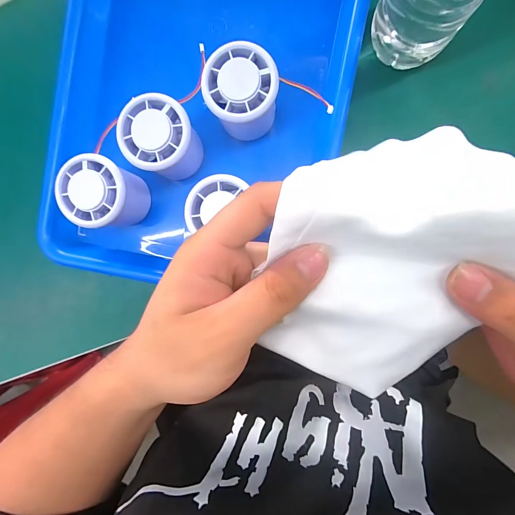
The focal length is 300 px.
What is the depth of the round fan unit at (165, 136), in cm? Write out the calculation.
Endpoints: (117, 143), (202, 143)
Real span ~ 7.2 cm
Span in pixels = 202 - 117 = 85 px
Distance = focal length * real span / span in pixels = 300 * 7.2 / 85 = 25.4 cm
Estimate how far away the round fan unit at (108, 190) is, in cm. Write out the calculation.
Endpoints: (54, 192), (150, 192)
Real span ~ 8.2 cm
Span in pixels = 150 - 54 = 96 px
Distance = focal length * real span / span in pixels = 300 * 8.2 / 96 = 25.6 cm
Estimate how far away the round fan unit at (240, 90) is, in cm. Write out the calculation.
Endpoints: (242, 40), (242, 141)
Real span ~ 8.2 cm
Span in pixels = 141 - 40 = 101 px
Distance = focal length * real span / span in pixels = 300 * 8.2 / 101 = 24.4 cm
